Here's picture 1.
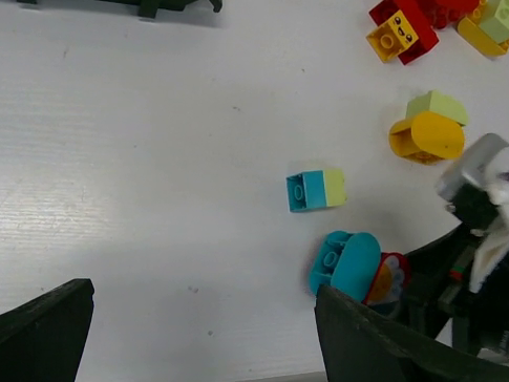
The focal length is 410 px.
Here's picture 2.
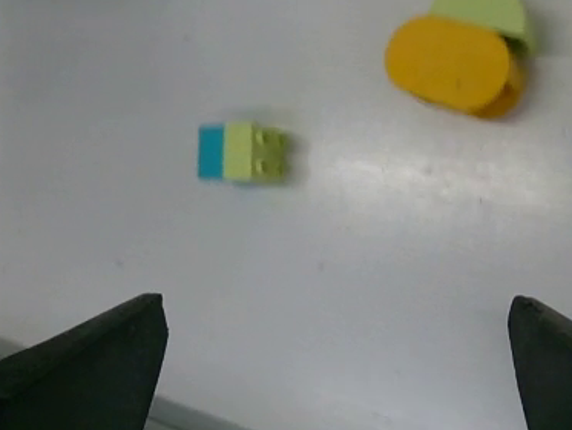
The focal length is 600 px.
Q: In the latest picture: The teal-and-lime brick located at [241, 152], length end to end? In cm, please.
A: About 5.4 cm.
